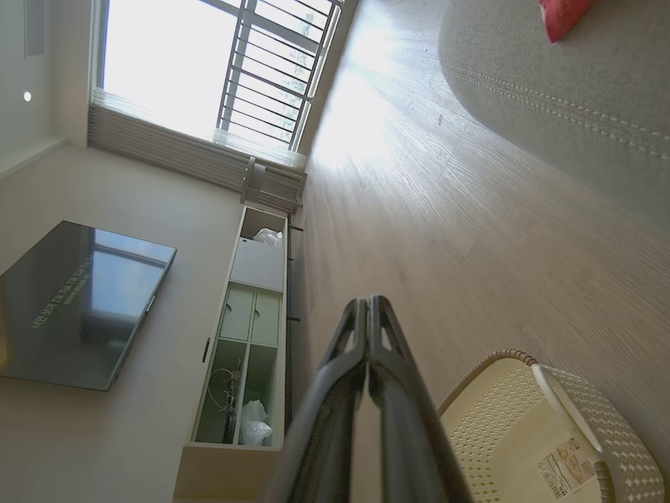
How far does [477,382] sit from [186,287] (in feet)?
6.619

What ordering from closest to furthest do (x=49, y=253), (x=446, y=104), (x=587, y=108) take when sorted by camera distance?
(x=587, y=108) < (x=446, y=104) < (x=49, y=253)

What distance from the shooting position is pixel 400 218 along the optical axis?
1130mm

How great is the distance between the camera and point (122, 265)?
2.023 metres

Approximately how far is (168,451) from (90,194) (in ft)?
6.367

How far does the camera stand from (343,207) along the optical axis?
5.879ft

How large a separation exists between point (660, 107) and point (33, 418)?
6.267ft

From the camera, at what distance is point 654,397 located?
1.200ft

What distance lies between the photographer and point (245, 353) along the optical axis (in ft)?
5.056

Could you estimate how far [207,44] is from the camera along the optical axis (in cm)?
290.3

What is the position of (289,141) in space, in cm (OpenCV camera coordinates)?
(-42.4, -105.3, 334.1)

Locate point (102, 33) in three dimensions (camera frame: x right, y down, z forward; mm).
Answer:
(-1801, -1688, 2744)

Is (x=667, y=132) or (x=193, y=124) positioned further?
(x=193, y=124)

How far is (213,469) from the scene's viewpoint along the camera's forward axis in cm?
122.8

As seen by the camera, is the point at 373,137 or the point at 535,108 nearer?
the point at 535,108

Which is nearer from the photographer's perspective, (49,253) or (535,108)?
(535,108)

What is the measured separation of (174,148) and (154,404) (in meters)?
2.161

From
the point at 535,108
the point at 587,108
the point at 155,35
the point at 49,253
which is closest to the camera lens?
the point at 587,108

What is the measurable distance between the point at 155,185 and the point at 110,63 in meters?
1.059

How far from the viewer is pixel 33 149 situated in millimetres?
2695

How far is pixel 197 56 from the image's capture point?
9.619ft

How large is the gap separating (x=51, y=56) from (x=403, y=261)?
10.415ft

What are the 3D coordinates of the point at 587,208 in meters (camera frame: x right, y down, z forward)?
(0.397, -0.067, 0.503)
